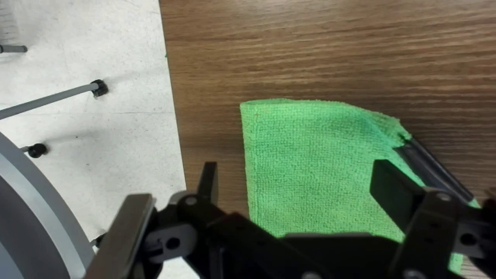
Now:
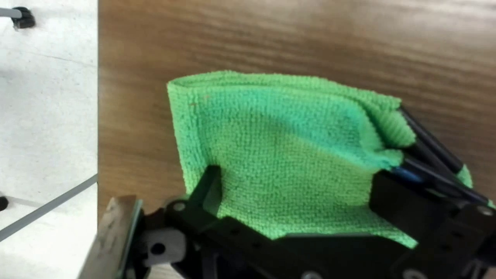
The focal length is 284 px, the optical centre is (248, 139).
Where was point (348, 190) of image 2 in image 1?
[354, 189]
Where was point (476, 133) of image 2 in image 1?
[438, 135]
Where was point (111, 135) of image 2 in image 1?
[195, 179]
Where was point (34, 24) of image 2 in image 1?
[107, 90]
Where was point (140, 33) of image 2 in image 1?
[202, 115]
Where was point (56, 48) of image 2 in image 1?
[126, 105]
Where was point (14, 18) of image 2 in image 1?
[93, 90]
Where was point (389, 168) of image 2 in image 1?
moved
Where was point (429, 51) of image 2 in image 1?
[387, 89]
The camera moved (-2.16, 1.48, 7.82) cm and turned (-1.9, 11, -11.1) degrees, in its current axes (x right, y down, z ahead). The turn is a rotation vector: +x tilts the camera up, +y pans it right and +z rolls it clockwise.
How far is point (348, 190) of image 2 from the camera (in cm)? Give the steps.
Same point in image 1: (354, 189)
Lens distortion: small
With the camera's turn undone = (354, 189) rotated by (1.9, -11, 11.1) degrees = (285, 191)
Shift in x = 285 - 348 = -63 px
Pixels from centre = 285 - 248 = 37 px
Depth = (focal length * move right - pixels from centre * move ahead) / shift = (284 * (-2.16) - 37 * 7.82) / (-63) = (-613.44 - 289.34) / (-63) = -902.78 / (-63) = 14.3 cm
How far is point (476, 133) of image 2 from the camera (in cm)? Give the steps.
Same point in image 1: (438, 135)
Lens distortion: small
With the camera's turn undone = (438, 135) rotated by (1.9, -11, 11.1) degrees = (366, 155)
Shift in x = 366 - 476 = -110 px
Pixels from centre = 366 - 248 = 118 px
Depth = (focal length * move right - pixels from centre * move ahead) / shift = (284 * (-2.16) - 118 * 7.82) / (-110) = (-613.44 - 922.76) / (-110) = -1536.2 / (-110) = 14.0 cm
